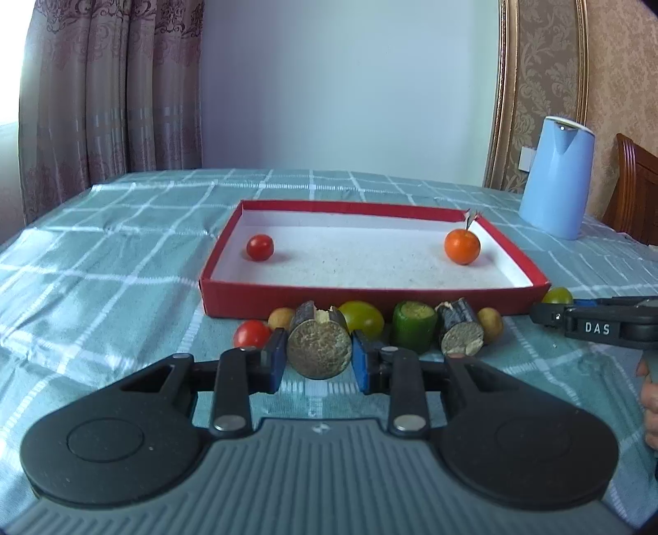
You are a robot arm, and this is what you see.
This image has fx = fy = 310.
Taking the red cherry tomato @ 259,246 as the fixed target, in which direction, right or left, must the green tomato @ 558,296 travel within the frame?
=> Left.
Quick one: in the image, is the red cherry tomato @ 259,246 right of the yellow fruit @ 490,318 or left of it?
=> Left.
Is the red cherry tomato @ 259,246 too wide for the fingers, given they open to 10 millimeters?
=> Yep.
